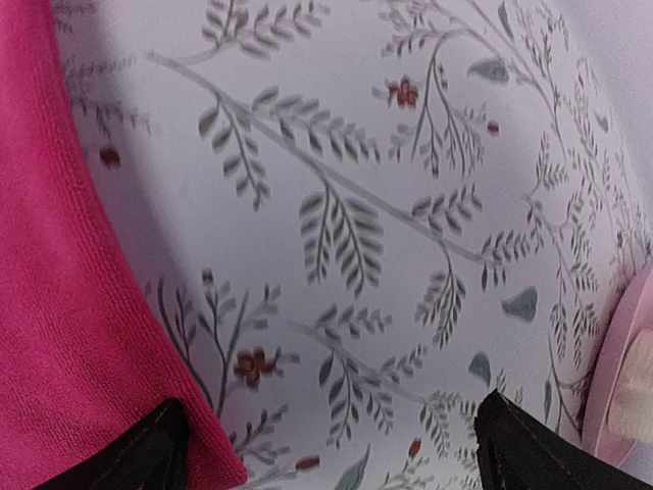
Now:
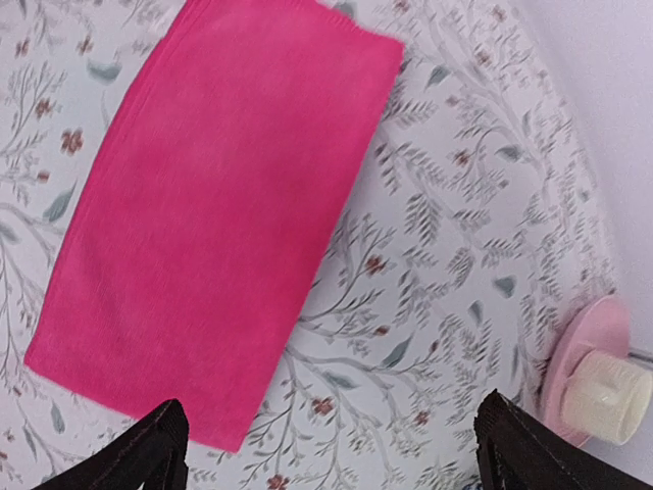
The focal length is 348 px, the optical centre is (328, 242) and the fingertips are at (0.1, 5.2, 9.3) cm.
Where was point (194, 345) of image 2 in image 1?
out of view
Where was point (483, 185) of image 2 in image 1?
[457, 137]
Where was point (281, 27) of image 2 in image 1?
out of view
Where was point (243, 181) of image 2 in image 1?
out of view
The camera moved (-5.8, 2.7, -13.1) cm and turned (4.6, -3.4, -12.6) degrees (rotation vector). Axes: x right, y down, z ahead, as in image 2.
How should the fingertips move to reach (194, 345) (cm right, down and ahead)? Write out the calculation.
Match in image 1: out of view, so can't triangulate
Depth ≈ 19.2 cm
Right of the camera ≈ -8.0 cm
Down from the camera ≈ 6.2 cm
From the fingertips = (right, down, depth) - fingertips = (-8.0, 6.2, 19.2) - (0.1, 5.2, 9.3) = (-8.1, 1.0, 9.9) cm
Between the fingers? no
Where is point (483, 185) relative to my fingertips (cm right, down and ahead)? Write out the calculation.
Match in image 1: (457, 137)
Lens distortion: too large to triangulate
Depth ≈ 26.5 cm
Right of the camera ≈ 12.8 cm
Down from the camera ≈ -4.7 cm
From the fingertips = (right, down, depth) - fingertips = (12.8, -4.7, 26.5) - (0.1, 5.2, 9.3) = (12.7, -9.9, 17.2) cm
Between the fingers? no
